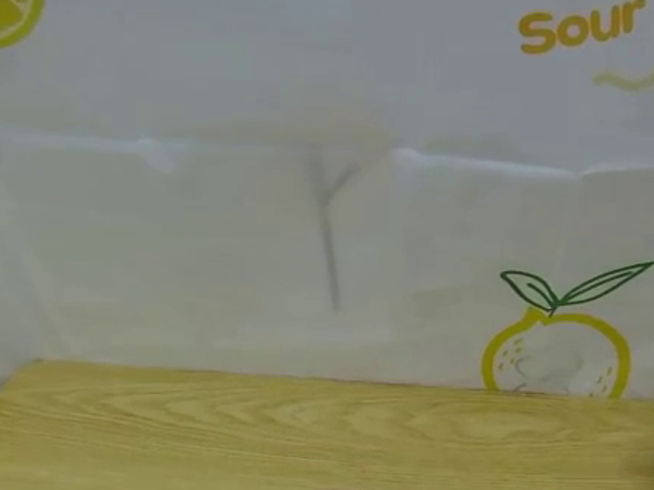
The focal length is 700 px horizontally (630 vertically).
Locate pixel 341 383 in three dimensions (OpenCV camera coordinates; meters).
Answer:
(0.014, 0.147, 0.664)

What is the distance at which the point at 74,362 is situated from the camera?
2.341ft

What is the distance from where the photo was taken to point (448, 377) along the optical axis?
0.64 m

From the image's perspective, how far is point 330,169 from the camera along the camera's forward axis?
0.51 metres

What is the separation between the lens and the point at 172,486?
56.9cm

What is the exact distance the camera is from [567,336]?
0.56m

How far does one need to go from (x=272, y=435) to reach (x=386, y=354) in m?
0.13

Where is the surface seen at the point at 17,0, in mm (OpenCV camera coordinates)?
(-184, -161, 474)

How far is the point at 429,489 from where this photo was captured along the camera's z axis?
0.54 metres

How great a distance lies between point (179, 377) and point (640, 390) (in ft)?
1.44

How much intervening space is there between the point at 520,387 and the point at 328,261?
22.7 centimetres

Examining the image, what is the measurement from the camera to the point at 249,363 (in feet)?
2.23

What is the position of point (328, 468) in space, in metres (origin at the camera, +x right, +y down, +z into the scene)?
(0.001, 0.208, 0.570)

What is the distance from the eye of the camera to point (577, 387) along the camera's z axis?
0.62m

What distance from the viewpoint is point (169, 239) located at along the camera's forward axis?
57.8 centimetres
